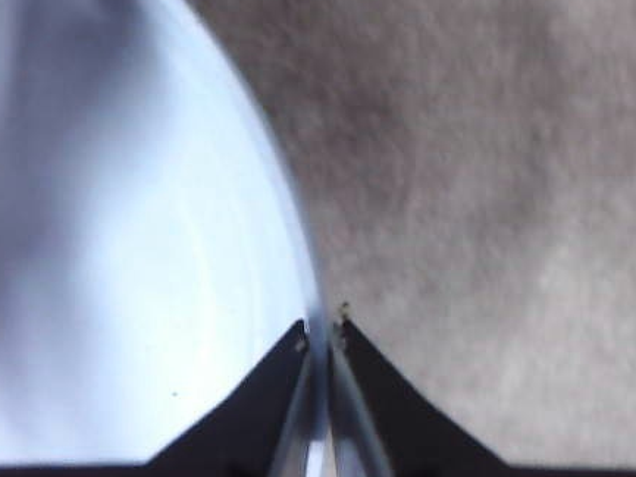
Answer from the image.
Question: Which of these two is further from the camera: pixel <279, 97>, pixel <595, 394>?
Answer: pixel <279, 97>

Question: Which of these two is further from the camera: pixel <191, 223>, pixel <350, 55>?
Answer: pixel <350, 55>

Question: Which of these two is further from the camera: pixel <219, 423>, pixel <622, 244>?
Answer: pixel <622, 244>

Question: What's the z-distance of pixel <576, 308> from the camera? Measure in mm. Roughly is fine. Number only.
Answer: 186

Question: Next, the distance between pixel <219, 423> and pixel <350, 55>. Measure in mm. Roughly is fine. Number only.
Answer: 149

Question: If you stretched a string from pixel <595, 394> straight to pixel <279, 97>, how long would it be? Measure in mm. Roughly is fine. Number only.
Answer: 135

